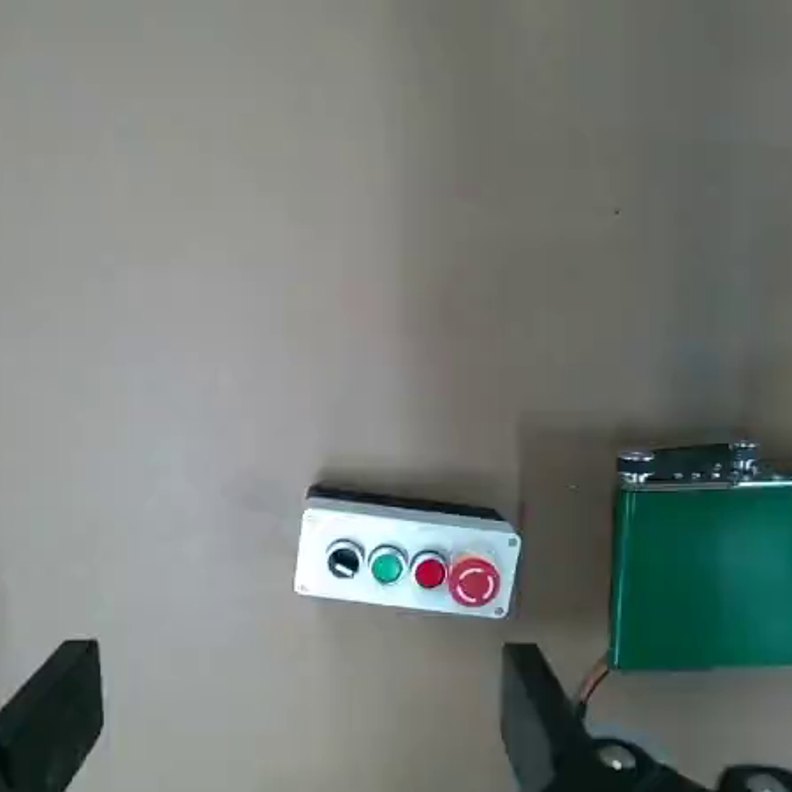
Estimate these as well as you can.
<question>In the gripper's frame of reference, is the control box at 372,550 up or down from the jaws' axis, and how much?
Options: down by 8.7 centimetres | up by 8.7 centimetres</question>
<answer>down by 8.7 centimetres</answer>
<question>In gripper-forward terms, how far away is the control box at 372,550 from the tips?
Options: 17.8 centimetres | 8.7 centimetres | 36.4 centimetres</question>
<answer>36.4 centimetres</answer>
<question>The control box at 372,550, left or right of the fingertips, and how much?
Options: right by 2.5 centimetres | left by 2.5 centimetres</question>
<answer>right by 2.5 centimetres</answer>
